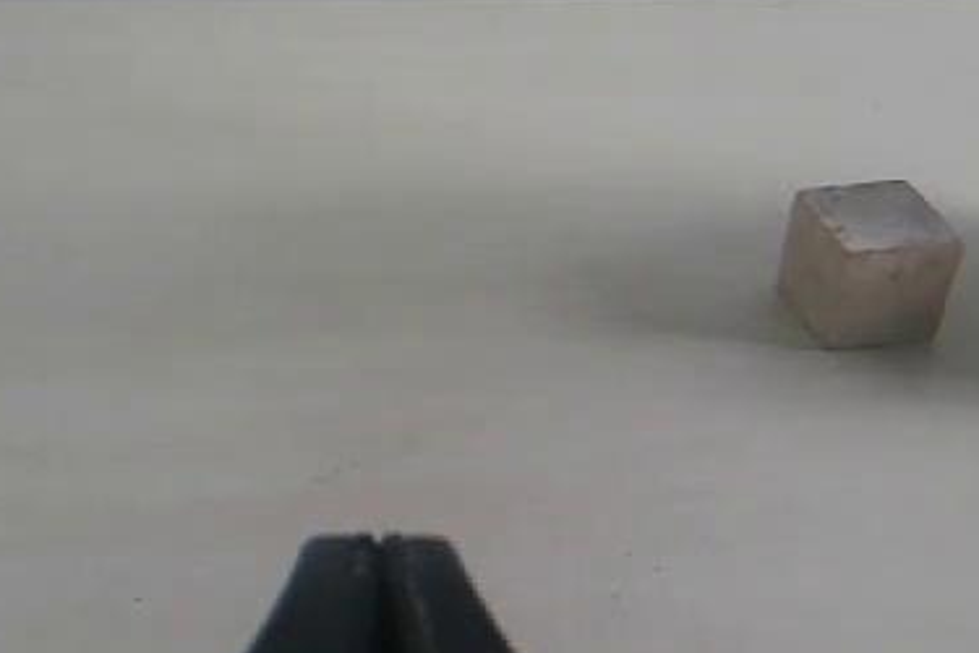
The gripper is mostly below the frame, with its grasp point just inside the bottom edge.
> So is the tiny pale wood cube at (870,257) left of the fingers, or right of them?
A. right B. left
A
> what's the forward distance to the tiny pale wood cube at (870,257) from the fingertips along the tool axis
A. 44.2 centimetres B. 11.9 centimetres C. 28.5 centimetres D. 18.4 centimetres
C
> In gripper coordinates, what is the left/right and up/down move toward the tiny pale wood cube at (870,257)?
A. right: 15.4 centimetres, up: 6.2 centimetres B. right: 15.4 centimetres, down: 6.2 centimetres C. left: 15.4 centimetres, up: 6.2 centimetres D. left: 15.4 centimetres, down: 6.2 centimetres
B
